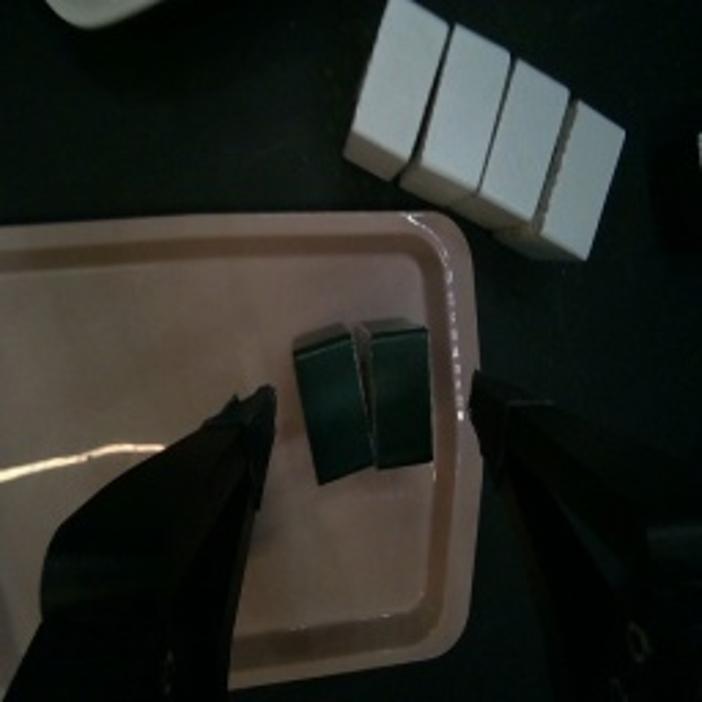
the pink tray at column 292, row 560 camera depth = 19 centimetres
